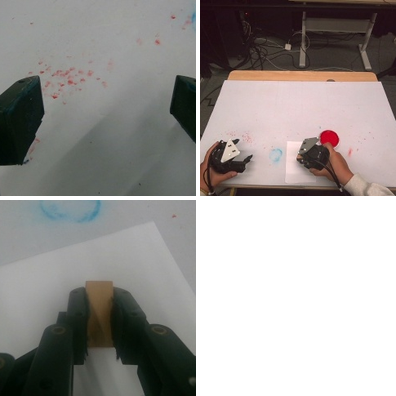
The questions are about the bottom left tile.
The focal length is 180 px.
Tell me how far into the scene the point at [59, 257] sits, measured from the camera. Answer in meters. 0.123 meters
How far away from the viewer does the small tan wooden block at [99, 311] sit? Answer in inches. 3.7 inches
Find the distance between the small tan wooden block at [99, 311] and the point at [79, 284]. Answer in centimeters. 3.2 centimeters
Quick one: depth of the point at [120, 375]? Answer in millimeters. 106 millimeters
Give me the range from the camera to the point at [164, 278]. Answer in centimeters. 13.0 centimeters
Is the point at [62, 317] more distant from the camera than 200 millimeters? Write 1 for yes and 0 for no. 0
